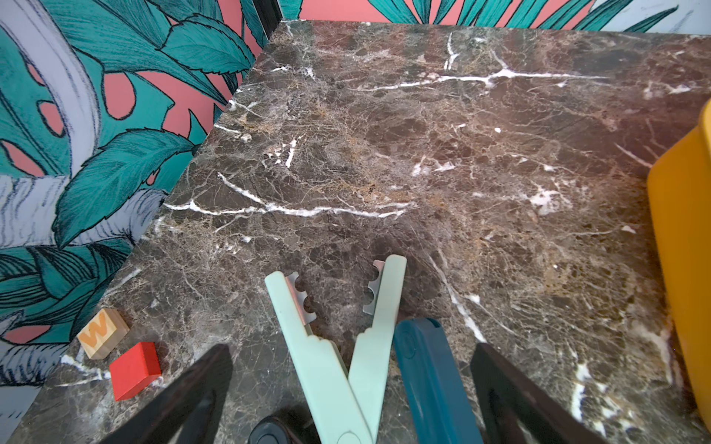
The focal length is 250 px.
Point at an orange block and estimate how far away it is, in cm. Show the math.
Pixel: (102, 333)
Endpoints: (89, 321), (116, 346)
Size in pixels = √((116 − 89)² + (346 − 321)²) = 37 px
Physical size ≈ 3.2 cm
Distance = focal length × physical size / size in pixels = 250 × 3.2 / 37 = 21.6 cm
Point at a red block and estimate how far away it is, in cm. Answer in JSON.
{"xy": [134, 368], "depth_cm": 20.9}
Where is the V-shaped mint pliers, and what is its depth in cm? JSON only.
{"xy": [333, 356], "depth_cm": 18.0}
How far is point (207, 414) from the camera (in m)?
0.082
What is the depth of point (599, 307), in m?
0.190
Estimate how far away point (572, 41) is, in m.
0.305
